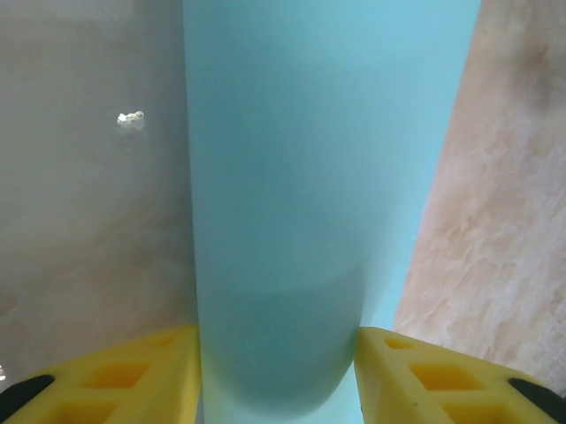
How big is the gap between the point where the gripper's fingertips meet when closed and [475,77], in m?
0.126

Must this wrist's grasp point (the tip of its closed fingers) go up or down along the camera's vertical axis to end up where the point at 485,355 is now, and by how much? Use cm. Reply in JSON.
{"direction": "down", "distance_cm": 6.0}

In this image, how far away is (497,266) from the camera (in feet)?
0.656

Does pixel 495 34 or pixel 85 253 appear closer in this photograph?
pixel 85 253

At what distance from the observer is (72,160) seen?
72mm

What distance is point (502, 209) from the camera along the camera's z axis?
0.183 meters

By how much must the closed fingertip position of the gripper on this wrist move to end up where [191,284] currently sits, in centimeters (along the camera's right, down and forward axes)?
(-2.4, -1.5, 0.2)

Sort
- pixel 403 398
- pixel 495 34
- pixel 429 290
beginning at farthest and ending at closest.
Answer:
pixel 429 290, pixel 495 34, pixel 403 398

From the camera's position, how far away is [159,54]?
0.245 feet

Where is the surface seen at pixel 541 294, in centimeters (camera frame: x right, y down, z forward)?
(19.7, 5.9, 25.7)

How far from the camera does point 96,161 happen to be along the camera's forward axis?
74 millimetres

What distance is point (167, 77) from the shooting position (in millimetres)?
77

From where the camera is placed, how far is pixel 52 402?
5.6 centimetres

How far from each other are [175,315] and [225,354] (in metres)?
0.020

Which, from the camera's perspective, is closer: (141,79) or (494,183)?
(141,79)

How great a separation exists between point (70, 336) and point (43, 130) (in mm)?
48

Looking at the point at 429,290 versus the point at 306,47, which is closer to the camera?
the point at 306,47

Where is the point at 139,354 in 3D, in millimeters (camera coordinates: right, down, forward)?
(-29, 29, 72)

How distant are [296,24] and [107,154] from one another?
0.047 metres

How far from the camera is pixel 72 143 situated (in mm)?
71

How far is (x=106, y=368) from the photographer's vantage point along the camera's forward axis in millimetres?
70

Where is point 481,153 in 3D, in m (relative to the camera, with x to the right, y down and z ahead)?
(0.092, -0.028, 0.156)

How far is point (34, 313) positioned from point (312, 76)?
78 millimetres

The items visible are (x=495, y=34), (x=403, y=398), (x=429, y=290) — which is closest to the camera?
(x=403, y=398)

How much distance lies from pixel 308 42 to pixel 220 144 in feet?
0.084

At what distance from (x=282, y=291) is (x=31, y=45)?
0.068 m

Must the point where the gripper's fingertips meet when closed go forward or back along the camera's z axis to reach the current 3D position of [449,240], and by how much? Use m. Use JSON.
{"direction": "forward", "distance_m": 0.069}
